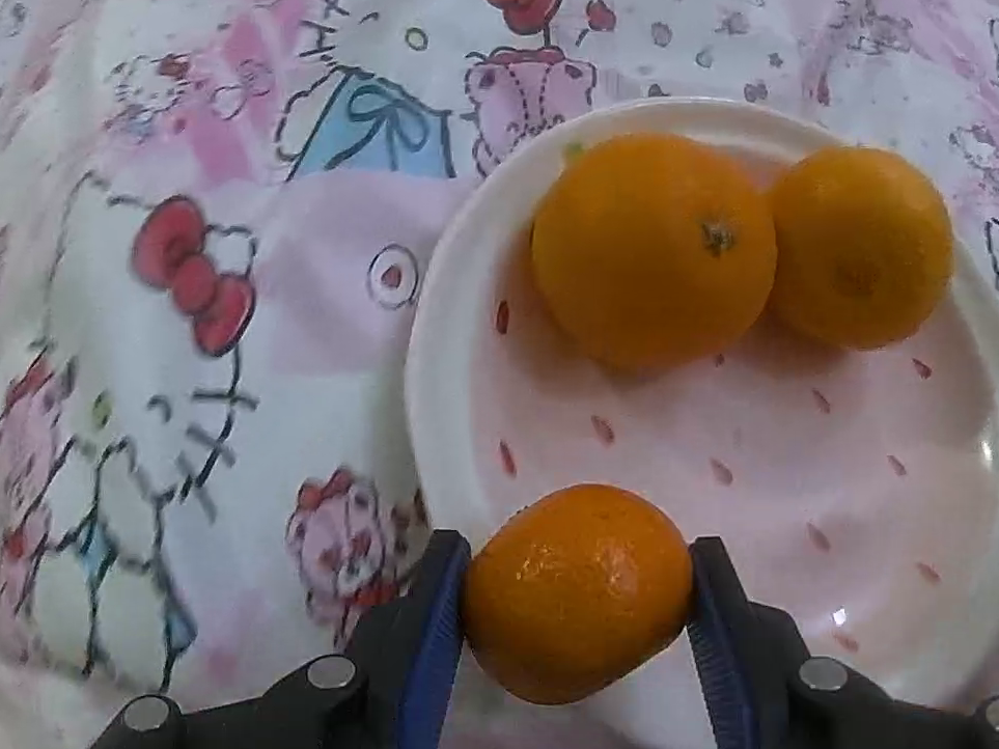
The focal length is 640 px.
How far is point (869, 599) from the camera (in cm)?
16.9
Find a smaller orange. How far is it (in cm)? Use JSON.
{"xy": [861, 244], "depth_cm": 15.5}
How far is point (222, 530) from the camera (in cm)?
13.6
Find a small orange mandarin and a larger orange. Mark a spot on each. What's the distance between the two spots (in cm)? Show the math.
Small orange mandarin: pixel (576, 591), depth: about 9.8 cm
Larger orange: pixel (654, 249), depth: about 14.1 cm
Gap across the image: about 6.6 cm
Depth gap = 14.1 - 9.8 = 4.3 cm
Distance = sqrt(gap across the image^2 + depth gap^2) = sqrt(6.6^2 + 4.3^2) = 7.9 cm
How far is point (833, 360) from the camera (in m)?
0.196
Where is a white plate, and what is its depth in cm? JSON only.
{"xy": [965, 555], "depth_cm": 16.8}
